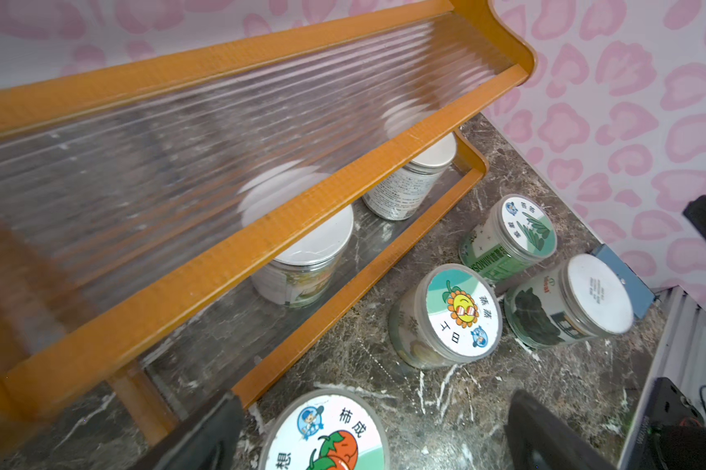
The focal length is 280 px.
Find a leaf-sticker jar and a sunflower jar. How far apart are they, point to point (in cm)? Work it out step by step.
Leaf-sticker jar: at (506, 244), depth: about 32.0 cm
Sunflower jar: at (445, 320), depth: about 24.2 cm
Offset in the image plane: about 11.0 cm
Depth offset = 32.0 - 24.2 = 7.8 cm
Total distance = sqrt(offset in the image plane^2 + depth offset^2) = sqrt(11.0^2 + 7.8^2) = 13.5 cm
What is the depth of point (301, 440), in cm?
17.4
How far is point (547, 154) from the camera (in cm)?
59.7
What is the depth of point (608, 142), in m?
0.52
